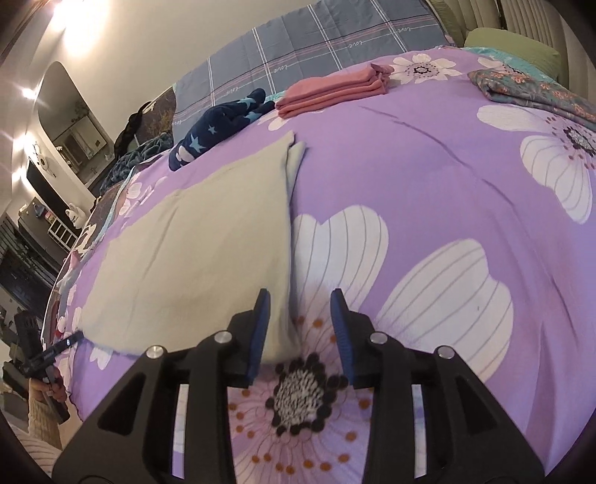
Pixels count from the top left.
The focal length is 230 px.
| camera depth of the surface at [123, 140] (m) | 1.186 |
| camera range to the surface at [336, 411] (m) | 0.091 |
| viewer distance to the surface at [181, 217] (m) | 0.304 |
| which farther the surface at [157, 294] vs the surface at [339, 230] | surface at [157, 294] |
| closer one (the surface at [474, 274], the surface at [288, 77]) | surface at [474, 274] |
